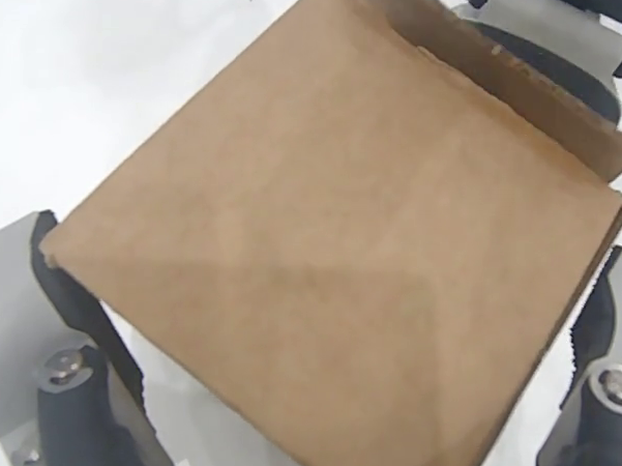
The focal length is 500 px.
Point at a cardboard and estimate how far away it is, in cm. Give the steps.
Position in the image: (367, 228)
Edges: (227, 403), (503, 51)
Apparent size = √((503 − 227)² + (403 − 51)²) = 447 px
Actual size ≈ 8.6 cm
Distance from the camera = focal length × actual size / apparent size = 500 × 8.6 / 447 = 9.6 cm
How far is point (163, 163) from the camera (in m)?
0.090
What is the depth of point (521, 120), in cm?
10.6
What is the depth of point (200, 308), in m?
0.082
